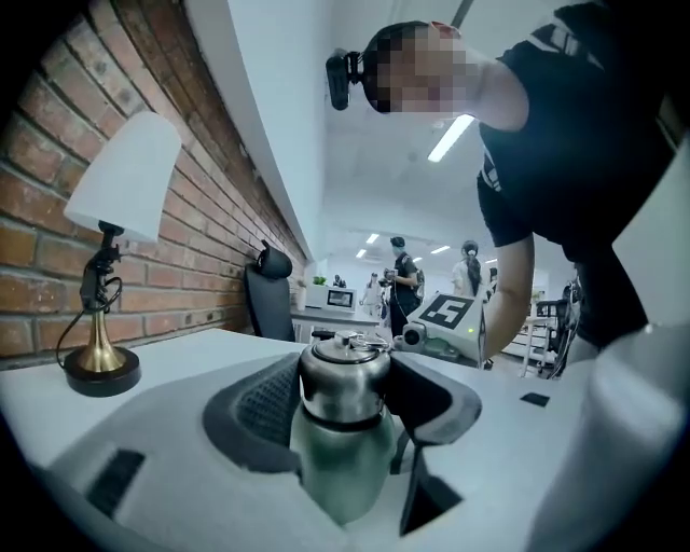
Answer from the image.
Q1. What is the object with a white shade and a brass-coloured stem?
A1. A table lamp

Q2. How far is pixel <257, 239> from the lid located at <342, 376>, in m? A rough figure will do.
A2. 0.9 m

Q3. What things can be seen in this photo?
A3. There is a table lamp, a brick wall, a black office chair, a metal-topped green bottle between gripper jaws, a white table and several people.

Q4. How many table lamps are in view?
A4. There is one table lamp.

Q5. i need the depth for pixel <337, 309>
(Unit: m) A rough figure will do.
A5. 1.7 m

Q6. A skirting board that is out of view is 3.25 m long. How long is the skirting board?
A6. The skirting board is 3.25 m long.

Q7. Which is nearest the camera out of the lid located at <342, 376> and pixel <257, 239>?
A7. the lid located at <342, 376>

